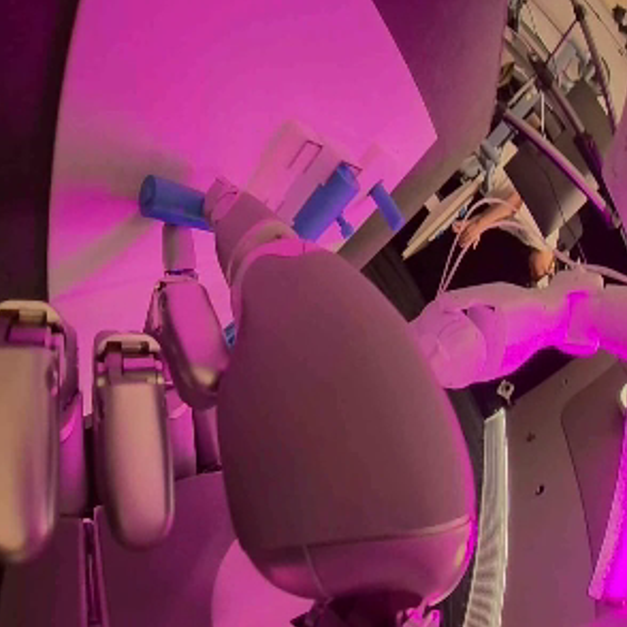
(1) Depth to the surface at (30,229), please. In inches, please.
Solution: Its depth is about 2.9 inches.
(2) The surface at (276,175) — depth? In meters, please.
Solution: 0.153 meters or so.
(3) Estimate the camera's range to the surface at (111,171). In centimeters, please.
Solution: Roughly 8.5 centimeters from the viewpoint.
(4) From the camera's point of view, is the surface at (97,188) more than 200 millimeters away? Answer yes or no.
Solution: No
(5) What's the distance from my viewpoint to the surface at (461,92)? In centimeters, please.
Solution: 28.6 centimeters or so.
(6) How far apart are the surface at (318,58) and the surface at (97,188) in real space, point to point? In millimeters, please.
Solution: ~110 millimeters
